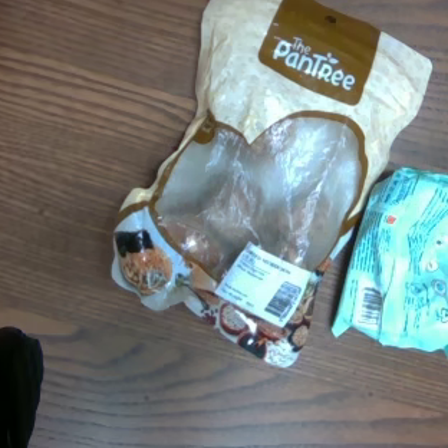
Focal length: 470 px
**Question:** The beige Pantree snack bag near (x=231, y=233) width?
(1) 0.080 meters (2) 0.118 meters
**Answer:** (2) 0.118 meters

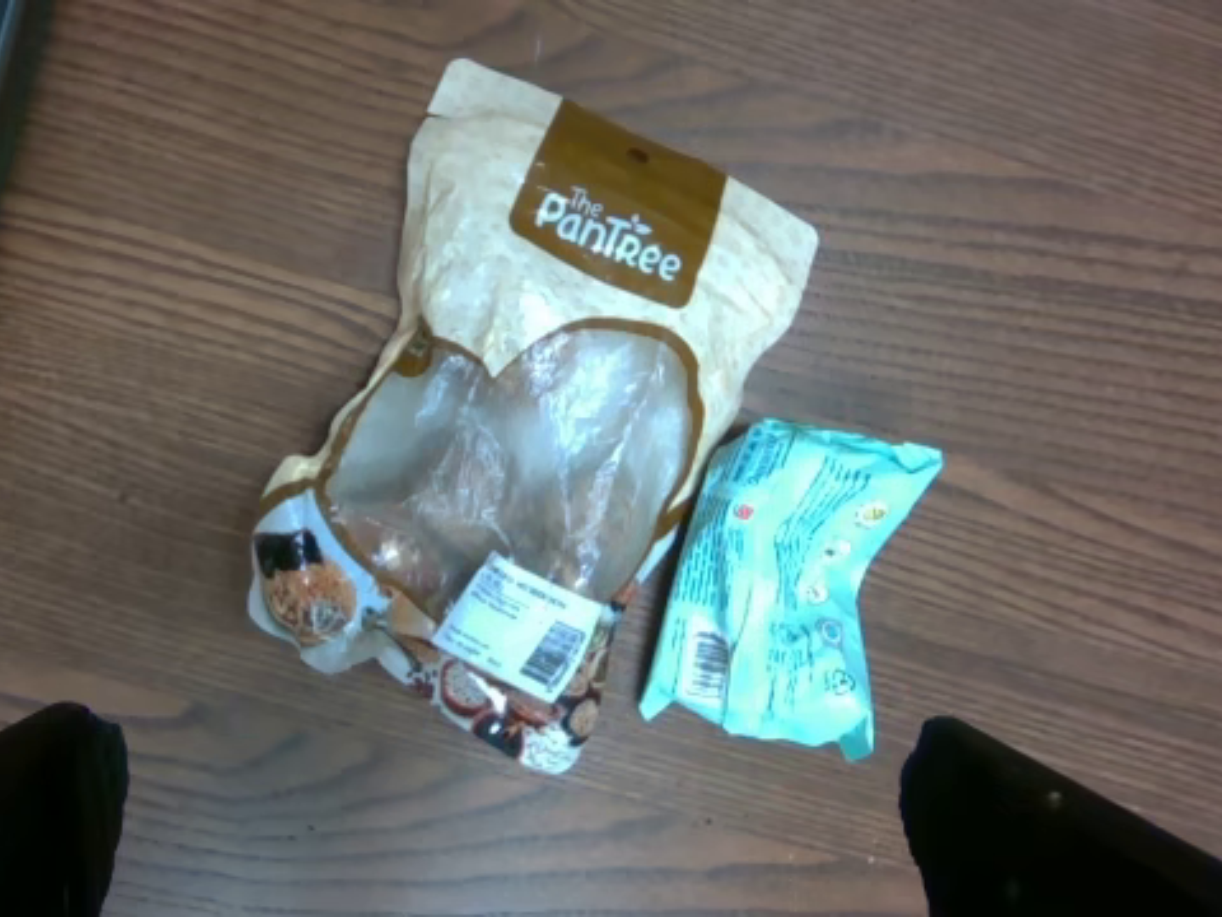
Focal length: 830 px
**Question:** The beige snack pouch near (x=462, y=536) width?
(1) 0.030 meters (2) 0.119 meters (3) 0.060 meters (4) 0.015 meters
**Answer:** (2) 0.119 meters

